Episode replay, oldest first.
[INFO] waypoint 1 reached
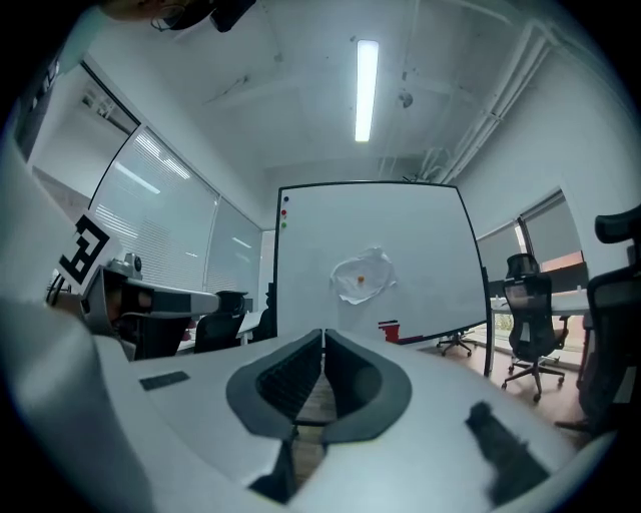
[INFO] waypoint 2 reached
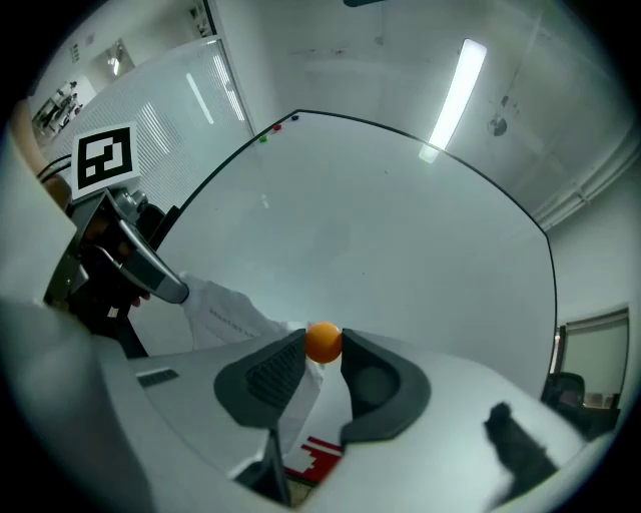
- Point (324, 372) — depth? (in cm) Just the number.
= 18
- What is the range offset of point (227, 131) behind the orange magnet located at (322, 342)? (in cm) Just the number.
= 107
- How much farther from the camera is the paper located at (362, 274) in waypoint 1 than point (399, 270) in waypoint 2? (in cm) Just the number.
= 48
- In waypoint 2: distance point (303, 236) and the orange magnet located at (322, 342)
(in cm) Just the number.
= 18
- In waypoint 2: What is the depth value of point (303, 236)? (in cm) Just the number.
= 25
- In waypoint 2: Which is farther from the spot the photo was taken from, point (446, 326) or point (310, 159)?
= point (310, 159)
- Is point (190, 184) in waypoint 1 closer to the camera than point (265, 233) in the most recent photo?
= nope
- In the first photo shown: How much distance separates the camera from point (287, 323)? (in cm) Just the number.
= 67
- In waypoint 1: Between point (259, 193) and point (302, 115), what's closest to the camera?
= point (302, 115)
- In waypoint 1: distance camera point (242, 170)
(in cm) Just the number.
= 228
